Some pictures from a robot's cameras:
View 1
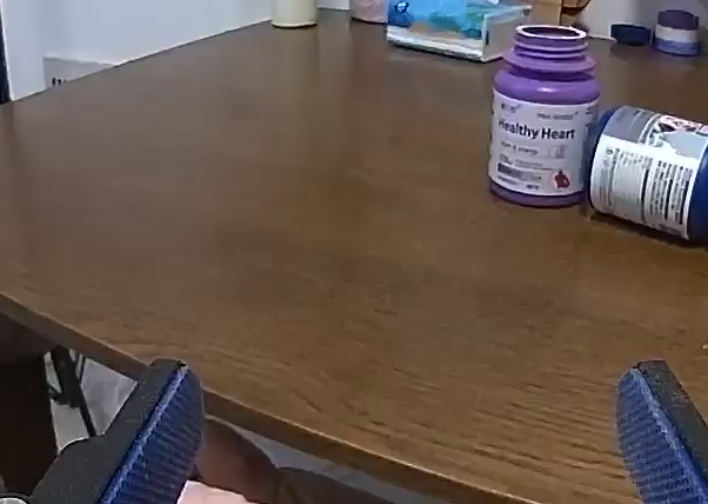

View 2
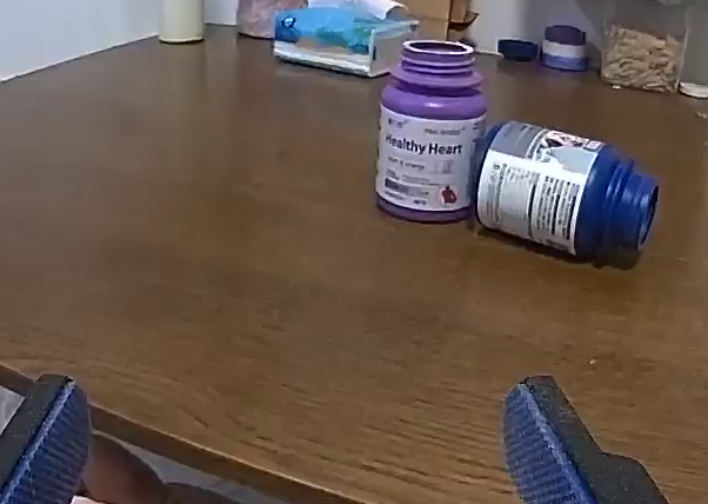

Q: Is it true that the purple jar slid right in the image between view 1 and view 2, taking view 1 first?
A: no
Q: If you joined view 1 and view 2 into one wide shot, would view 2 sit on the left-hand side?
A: no
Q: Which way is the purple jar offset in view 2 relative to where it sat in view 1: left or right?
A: left
